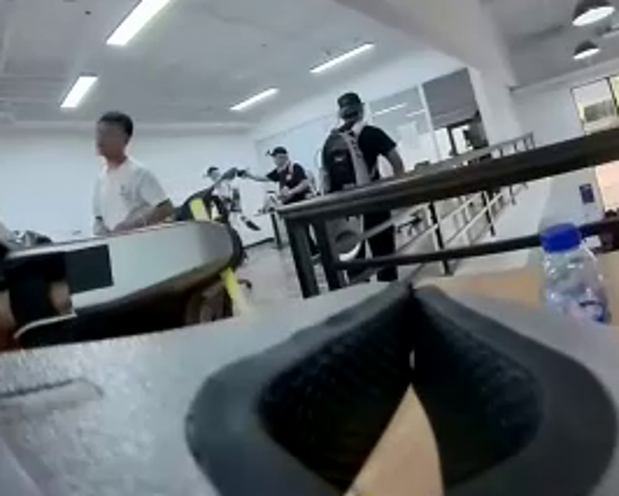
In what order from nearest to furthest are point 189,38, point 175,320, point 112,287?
point 112,287, point 175,320, point 189,38

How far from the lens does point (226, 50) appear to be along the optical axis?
5.286 m

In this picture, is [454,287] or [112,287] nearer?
[112,287]

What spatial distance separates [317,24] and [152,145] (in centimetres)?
383.2

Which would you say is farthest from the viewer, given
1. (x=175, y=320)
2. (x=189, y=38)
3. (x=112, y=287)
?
(x=189, y=38)

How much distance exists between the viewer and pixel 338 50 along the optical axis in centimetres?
571.7

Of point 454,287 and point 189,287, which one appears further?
point 454,287

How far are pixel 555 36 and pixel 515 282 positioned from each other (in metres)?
7.281

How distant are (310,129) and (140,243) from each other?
6.411 metres

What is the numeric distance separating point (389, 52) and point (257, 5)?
8.214 ft

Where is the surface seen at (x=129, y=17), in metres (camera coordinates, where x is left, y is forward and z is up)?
(1.803, 2.750, 1.924)

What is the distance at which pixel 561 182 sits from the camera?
6.658 m

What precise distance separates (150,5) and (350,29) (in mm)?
3591

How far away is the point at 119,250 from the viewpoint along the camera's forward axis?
0.507 ft

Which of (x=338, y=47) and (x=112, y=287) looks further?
(x=338, y=47)

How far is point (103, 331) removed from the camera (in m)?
0.156

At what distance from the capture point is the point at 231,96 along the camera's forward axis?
7004 millimetres

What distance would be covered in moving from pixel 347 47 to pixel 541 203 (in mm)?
4420

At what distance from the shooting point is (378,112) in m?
5.854

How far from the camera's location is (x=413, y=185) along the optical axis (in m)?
1.032

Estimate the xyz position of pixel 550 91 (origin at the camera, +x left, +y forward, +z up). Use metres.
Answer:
(-4.620, 5.265, 2.754)

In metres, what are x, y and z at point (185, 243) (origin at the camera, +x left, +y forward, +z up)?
(0.055, 0.165, 0.000)

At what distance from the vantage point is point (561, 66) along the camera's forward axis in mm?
5029
